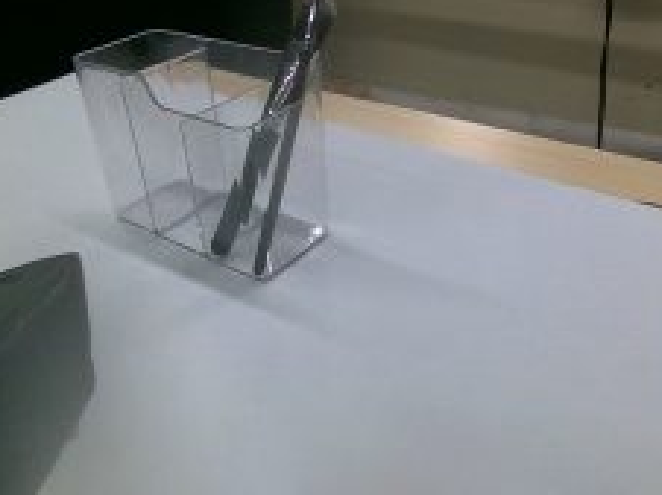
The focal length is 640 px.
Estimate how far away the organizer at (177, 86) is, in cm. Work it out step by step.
Actual span ≈ 12.4 cm
Edge pixels: (196, 37), (206, 256)
Apparent span = √((206 - 196)² + (256 - 37)²) = 219 px
Depth = focal length · actual span / apparent span = 640 · 12.4 / 219 = 36.2 cm
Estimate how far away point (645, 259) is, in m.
0.32
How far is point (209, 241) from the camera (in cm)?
33.8
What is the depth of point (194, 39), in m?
0.36
